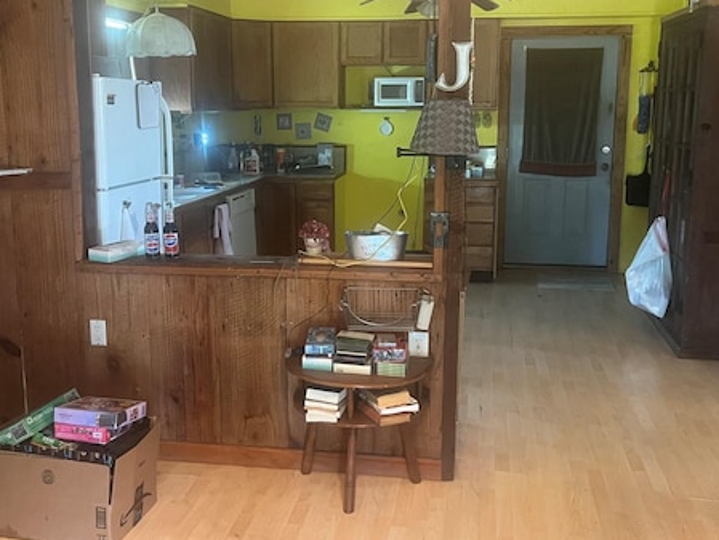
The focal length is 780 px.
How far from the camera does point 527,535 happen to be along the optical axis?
2671 millimetres

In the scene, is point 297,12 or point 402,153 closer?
point 402,153

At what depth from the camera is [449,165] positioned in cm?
282

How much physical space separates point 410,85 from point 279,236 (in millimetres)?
1574

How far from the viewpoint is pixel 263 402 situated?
3096 millimetres

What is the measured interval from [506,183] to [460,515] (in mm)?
4170

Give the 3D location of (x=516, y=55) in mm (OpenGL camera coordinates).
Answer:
(1275, 1743, -6304)

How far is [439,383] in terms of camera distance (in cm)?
298

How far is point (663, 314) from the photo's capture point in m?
4.78

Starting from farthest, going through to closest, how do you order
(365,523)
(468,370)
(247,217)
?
(247,217)
(468,370)
(365,523)

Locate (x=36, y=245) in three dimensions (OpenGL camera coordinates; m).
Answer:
(-1.28, 0.10, -3.11)

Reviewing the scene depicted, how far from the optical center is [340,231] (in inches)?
261

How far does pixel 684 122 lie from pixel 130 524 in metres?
3.66

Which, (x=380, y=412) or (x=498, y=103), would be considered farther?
(x=498, y=103)

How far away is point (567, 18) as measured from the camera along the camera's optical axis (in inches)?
239

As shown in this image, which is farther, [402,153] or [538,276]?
[538,276]

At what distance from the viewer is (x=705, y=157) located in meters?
4.26

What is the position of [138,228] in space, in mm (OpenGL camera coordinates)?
(-993, 188, -3522)

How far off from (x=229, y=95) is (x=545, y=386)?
3286 millimetres

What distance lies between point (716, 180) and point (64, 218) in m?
3.35

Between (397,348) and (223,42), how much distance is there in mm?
3770

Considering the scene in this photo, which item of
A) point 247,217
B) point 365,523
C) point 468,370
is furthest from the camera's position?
point 247,217

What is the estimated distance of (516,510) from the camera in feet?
9.31
